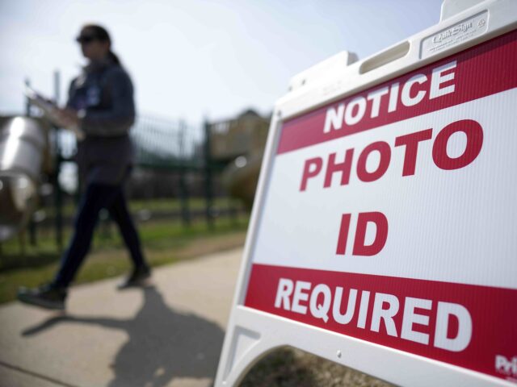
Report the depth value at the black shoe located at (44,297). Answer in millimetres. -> Depth: 2792mm.
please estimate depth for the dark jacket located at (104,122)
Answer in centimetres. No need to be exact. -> Looks like 294cm.
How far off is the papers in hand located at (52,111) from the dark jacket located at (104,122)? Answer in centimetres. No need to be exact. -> Roughly 29cm in a straight line.
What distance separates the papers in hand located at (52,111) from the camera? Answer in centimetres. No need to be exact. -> Looks like 287cm.
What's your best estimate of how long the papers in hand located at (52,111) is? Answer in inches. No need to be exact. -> Looks like 17in.
